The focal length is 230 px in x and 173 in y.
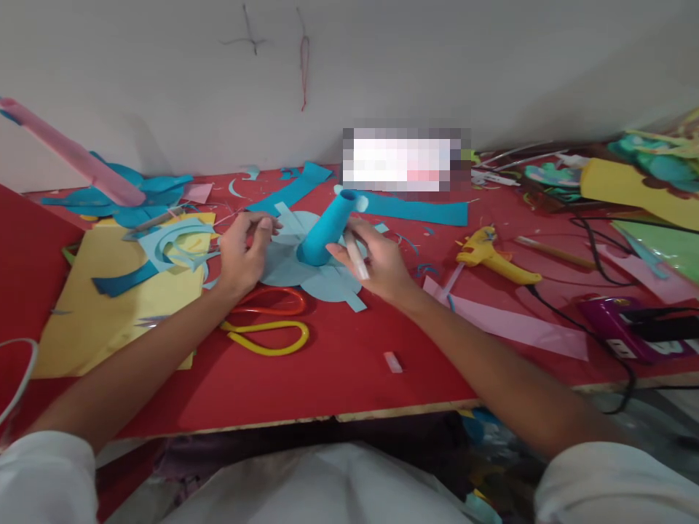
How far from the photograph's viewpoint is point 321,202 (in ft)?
1.48

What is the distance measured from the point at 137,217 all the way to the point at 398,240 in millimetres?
487

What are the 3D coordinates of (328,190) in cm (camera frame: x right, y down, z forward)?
(-4.4, -18.9, 47.2)

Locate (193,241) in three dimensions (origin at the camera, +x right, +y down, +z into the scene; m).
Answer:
(-0.269, -0.048, 0.353)

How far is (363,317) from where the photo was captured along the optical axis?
1.102 ft

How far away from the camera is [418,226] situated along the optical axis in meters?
0.46

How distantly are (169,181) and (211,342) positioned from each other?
0.42 meters

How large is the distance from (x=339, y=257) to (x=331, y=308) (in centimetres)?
11.2

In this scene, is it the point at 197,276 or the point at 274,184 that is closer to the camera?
the point at 197,276

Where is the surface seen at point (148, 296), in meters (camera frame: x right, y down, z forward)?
(-0.303, 0.069, 0.289)

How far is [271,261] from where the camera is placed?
338mm

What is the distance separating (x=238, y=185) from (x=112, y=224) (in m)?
0.26

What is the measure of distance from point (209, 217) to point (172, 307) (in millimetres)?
222

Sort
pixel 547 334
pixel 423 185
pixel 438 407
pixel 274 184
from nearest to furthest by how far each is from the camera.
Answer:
pixel 438 407, pixel 547 334, pixel 274 184, pixel 423 185

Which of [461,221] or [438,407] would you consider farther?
[461,221]

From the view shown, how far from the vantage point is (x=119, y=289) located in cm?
28.3

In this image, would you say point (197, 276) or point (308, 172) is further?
point (308, 172)

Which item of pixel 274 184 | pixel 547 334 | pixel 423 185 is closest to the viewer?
pixel 547 334

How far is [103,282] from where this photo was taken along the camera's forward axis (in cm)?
28.4

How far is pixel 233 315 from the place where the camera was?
0.973 feet

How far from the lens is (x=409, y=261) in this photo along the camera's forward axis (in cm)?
41.1

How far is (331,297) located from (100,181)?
0.45 m

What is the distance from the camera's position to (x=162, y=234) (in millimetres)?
341
